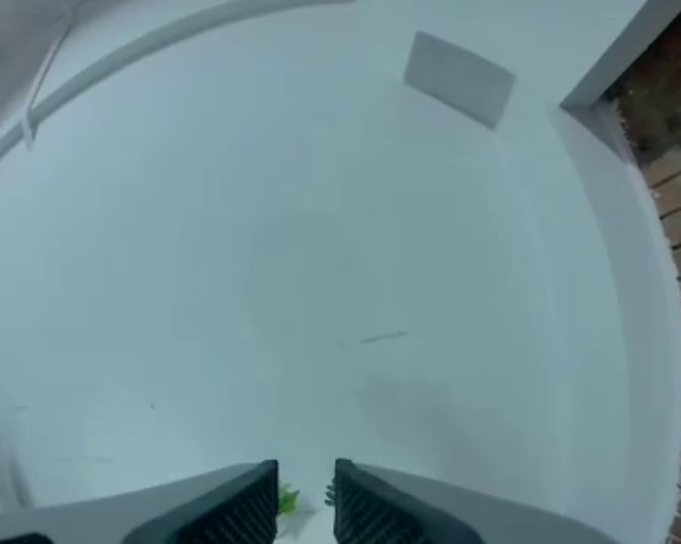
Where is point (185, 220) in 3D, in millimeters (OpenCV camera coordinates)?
(-311, -117, 495)

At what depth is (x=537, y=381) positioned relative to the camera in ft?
1.408

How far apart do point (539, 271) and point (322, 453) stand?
0.543 m

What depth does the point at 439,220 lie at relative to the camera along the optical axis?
1.656 feet

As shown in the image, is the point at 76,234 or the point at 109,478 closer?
the point at 109,478

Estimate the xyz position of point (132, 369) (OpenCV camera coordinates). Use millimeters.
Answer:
(-417, 179, 412)

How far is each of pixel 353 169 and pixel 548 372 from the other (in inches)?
21.68

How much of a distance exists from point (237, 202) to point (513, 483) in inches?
30.70

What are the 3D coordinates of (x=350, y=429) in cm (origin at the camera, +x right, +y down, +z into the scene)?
(2.1, 26.4, 39.9)

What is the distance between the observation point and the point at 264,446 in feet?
1.263

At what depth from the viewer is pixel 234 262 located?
1.553ft

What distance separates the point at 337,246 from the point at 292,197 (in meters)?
0.133

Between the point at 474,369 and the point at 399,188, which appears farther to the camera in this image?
the point at 399,188

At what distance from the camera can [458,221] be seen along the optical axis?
505 mm

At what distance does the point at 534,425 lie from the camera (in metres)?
0.406

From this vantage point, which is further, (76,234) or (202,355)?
(76,234)

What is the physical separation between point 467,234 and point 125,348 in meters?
0.716

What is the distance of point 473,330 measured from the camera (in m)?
0.451

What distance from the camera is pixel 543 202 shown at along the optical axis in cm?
46.0

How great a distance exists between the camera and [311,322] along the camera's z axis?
44.7 centimetres

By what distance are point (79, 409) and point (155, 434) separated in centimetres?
22.8
